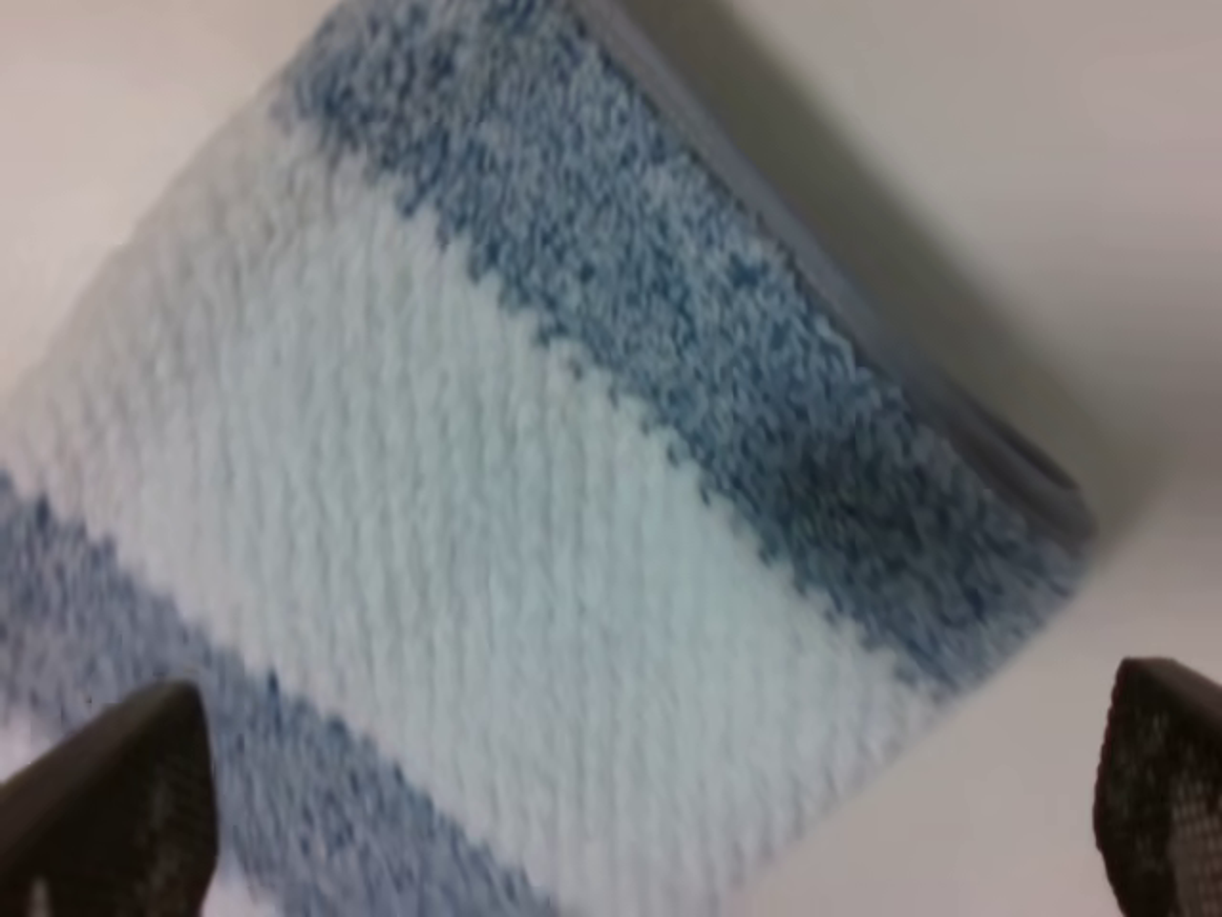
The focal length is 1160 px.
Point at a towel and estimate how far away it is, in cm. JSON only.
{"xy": [518, 537], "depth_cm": 22.5}
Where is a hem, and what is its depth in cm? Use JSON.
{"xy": [825, 274], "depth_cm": 20.2}
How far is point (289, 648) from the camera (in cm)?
23.6
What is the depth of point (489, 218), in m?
0.205
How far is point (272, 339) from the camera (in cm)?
21.8
